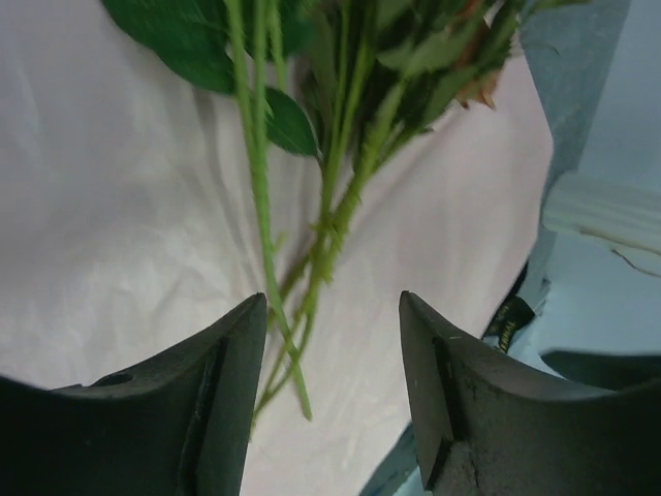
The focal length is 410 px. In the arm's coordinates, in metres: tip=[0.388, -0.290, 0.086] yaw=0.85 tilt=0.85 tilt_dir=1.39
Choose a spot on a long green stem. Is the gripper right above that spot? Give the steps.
Long green stem: pixel (253, 126)
Spot straight below the gripper: (230, 241)
Gap right in the picture ≈ -0.001 m
Gap up in the picture ≈ 0.057 m
Picture right, in the arm's axes = (cos(yaw), sin(yaw)) = (cos(0.85), sin(0.85)) = (0.660, 0.751)
Picture up, in the arm's axes = (-sin(yaw), cos(yaw)) = (-0.751, 0.660)
Move = gap right × picture right + gap up × picture up = -0.001 × (0.660, 0.751) + 0.057 × (-0.751, 0.660) = (-0.043, 0.037) m
Target = tip + move = (0.388, -0.290) + (-0.043, 0.037) = (0.345, -0.253) m
Length of the move = √((-0.043)² + 0.037²) = 0.057 m
Lined up (within 0.02 m)? 0.057 ≥ 0.02, so no
